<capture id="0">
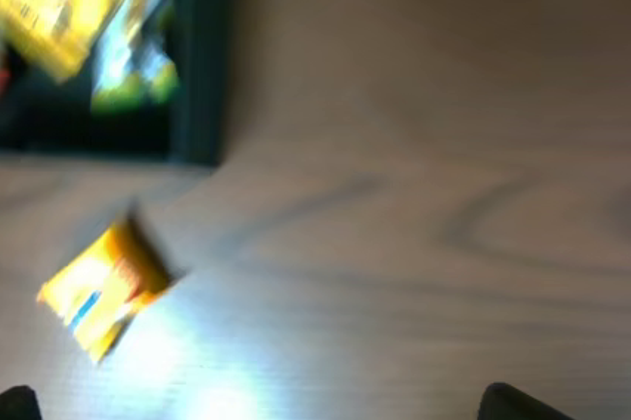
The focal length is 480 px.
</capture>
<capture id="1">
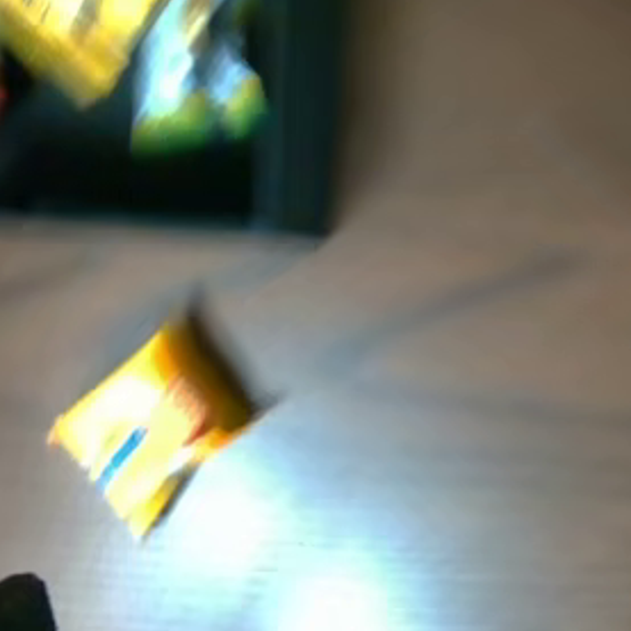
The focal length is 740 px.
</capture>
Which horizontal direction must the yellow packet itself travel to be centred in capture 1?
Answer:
Right.
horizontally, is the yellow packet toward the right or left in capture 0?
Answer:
Left.
